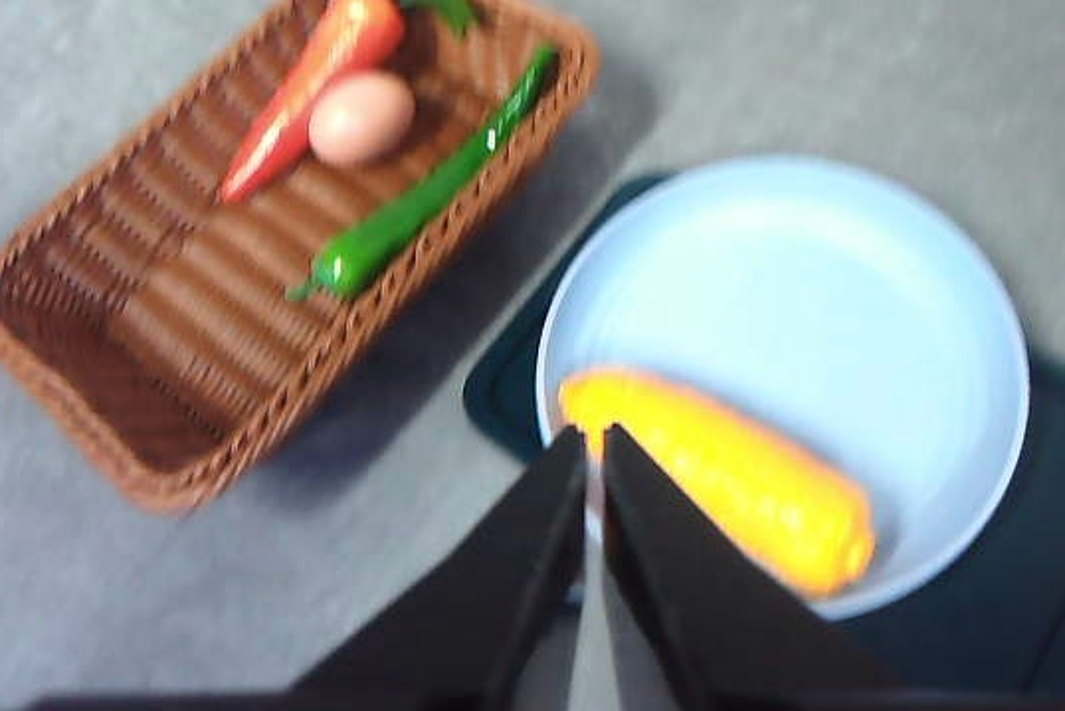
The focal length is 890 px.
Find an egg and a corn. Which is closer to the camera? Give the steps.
Egg: pixel (359, 117), depth ≈ 47.2 cm
Corn: pixel (725, 480), depth ≈ 33.6 cm
Compare the depths: 33.6 < 47.2
Closer to the camera: corn
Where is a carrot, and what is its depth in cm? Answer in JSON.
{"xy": [307, 90], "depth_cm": 48.5}
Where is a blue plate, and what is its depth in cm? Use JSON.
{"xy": [931, 282], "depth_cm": 39.5}
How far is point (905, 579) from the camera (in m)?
0.325
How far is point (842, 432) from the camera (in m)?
0.381
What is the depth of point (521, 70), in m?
0.490
